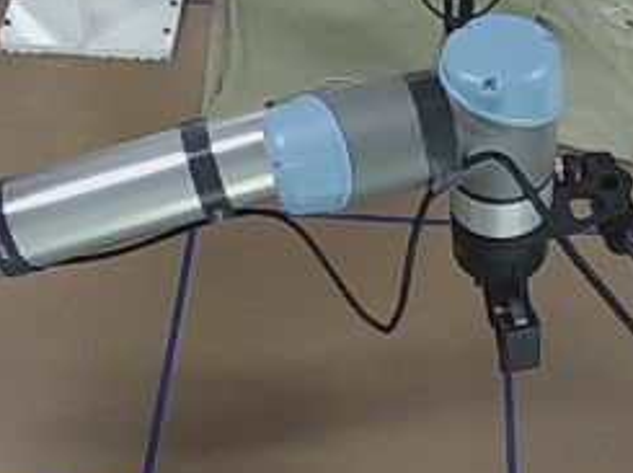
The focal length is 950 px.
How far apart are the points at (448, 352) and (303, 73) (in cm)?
48.8
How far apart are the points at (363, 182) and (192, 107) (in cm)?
80.7
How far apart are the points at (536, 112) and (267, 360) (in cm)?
61.6
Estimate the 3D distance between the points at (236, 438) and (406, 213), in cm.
37.6
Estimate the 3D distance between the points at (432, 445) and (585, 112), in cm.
55.4
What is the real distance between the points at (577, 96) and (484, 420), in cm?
52.9
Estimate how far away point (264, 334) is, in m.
1.149
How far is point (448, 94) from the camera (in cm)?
59.5
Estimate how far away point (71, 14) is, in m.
1.438
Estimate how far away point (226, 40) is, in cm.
143.6
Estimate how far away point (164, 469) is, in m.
1.054
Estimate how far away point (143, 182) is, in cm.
72.1
